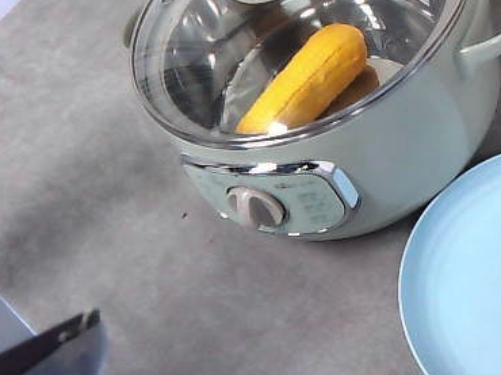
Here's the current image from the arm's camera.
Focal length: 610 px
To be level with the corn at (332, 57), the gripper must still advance 334 mm.
